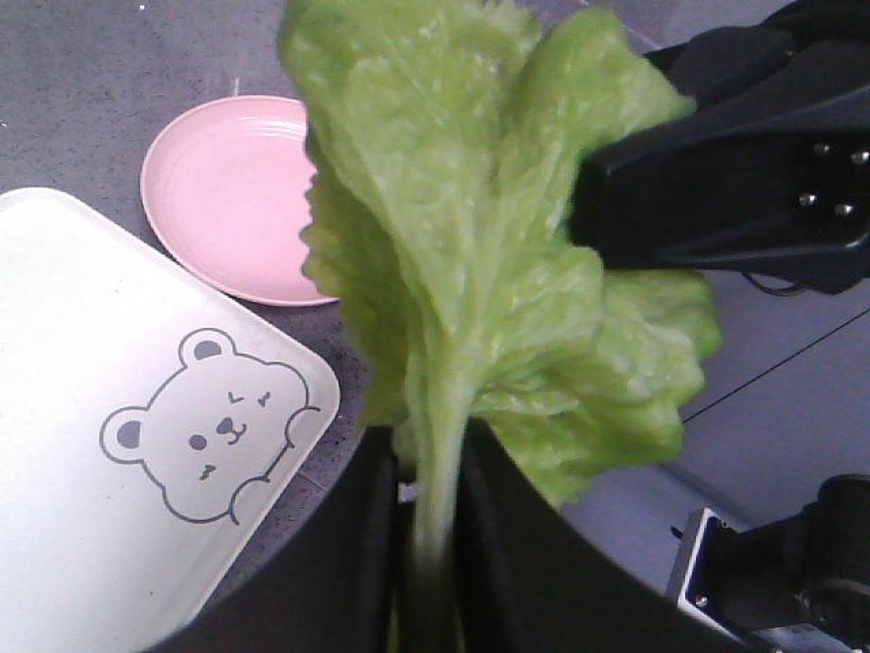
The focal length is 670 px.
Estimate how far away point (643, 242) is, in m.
0.137
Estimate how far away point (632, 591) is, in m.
0.068
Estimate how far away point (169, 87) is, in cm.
56.6
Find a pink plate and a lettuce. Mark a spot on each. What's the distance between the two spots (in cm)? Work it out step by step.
Pink plate: at (227, 170), depth ≈ 52.3 cm
Lettuce: at (457, 116), depth ≈ 11.9 cm
Offset across the image ≈ 16.9 cm
Depth offset = 52.3 - 11.9 = 40.4 cm
Distance = √(offset across the image² + depth offset²) = √(16.9² + 40.4²) = 43.8 cm
